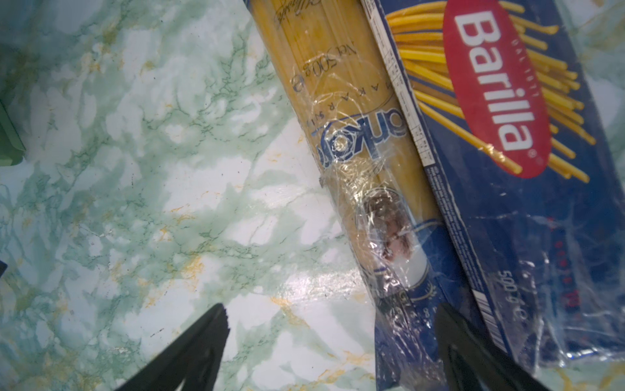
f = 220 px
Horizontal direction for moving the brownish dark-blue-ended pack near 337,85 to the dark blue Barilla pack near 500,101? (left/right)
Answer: right
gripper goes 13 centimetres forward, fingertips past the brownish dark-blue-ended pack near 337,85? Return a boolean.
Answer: True
